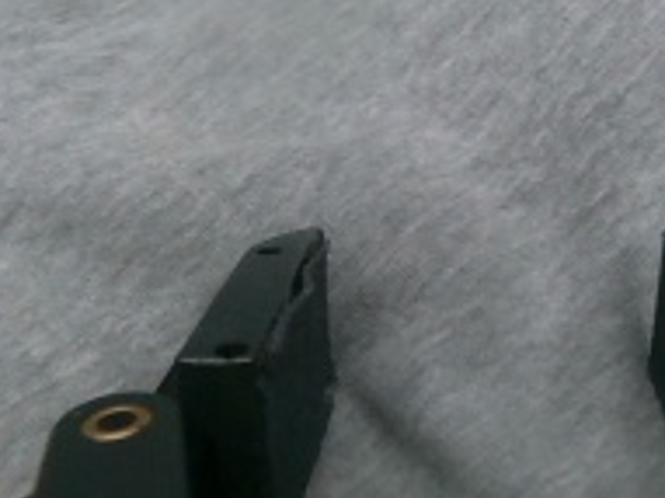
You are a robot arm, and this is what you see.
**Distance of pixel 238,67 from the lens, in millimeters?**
136mm

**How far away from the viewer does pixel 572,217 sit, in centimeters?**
11.7cm

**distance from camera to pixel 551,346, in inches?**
4.1in

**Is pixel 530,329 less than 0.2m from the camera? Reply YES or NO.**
YES

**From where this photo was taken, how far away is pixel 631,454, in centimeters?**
9.4cm

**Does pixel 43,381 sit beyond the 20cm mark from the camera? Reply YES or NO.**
NO

